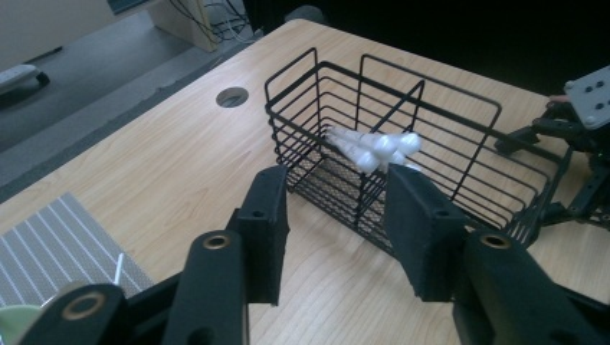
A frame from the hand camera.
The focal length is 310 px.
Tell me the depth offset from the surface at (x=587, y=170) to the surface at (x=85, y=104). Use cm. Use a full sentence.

Seen from the camera, the surface at (x=85, y=104) lies further off than the surface at (x=587, y=170) by about 113.3 cm.

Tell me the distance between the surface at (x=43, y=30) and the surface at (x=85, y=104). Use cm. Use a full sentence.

The surface at (x=43, y=30) and the surface at (x=85, y=104) sit about 40.4 cm from each other.

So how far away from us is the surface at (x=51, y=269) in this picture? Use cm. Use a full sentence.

The photo places the surface at (x=51, y=269) at a depth of 31.6 cm.

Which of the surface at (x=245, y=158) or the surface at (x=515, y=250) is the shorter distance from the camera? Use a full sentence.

Of the surface at (x=245, y=158) and the surface at (x=515, y=250), the lower depth value goes to the surface at (x=515, y=250).

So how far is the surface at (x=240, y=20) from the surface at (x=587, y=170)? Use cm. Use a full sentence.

Going straight from the surface at (x=240, y=20) to the surface at (x=587, y=170) covers 187.2 cm.

